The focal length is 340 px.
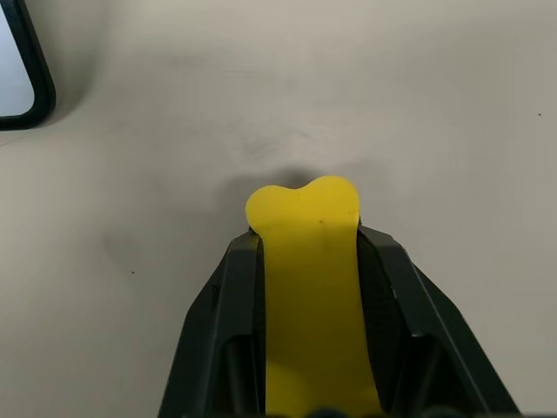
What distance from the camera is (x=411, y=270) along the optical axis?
0.071 m

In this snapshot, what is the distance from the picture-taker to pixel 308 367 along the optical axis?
81 millimetres

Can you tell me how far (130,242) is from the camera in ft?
0.365

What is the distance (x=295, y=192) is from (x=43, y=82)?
81 mm

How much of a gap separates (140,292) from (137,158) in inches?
1.70

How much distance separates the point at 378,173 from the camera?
11.6 cm

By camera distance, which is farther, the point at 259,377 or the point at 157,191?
the point at 157,191

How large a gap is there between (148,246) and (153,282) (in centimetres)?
1.2

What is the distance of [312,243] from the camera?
8.8 centimetres

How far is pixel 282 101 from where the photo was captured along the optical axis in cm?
11.7

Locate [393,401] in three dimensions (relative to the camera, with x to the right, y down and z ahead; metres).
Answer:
(0.024, 0.039, 0.068)

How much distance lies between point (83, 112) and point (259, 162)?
59 millimetres

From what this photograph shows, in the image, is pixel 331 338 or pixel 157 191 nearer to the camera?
pixel 331 338

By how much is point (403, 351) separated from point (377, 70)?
0.312 ft

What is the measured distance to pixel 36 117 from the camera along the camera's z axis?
0.104m

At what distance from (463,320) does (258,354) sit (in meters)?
0.039

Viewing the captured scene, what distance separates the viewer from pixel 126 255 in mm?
111

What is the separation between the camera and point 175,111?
114mm

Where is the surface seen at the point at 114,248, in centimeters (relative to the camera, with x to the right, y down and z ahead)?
(-5.1, 1.3, 11.0)

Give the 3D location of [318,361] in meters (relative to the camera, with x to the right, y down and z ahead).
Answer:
(0.011, 0.037, 0.082)

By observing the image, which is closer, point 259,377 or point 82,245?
point 259,377
